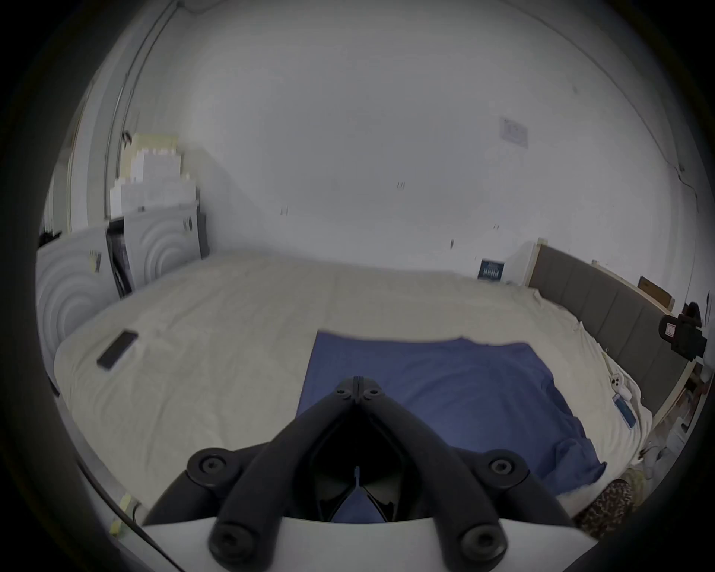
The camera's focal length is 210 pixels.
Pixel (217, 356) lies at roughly 404 millimetres from the camera.
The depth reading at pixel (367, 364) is 458 millimetres.
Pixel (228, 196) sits 1110 millimetres from the camera.
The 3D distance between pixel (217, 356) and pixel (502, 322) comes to 900 millimetres.
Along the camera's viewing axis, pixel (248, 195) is 1104 millimetres out.
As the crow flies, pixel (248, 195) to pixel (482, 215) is 1394 millimetres.
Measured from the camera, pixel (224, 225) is 1187 millimetres away.
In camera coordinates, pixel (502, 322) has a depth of 657 millimetres.
